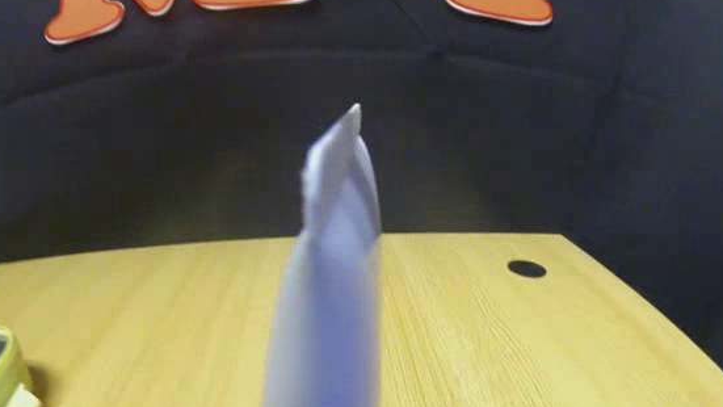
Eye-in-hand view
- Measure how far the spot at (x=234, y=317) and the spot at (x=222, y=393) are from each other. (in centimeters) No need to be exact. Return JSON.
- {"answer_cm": 13}
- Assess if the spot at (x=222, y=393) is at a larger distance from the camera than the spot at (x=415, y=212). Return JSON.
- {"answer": false}
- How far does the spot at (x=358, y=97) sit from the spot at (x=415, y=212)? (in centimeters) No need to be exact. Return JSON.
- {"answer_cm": 21}
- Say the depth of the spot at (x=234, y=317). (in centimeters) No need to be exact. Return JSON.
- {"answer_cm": 41}
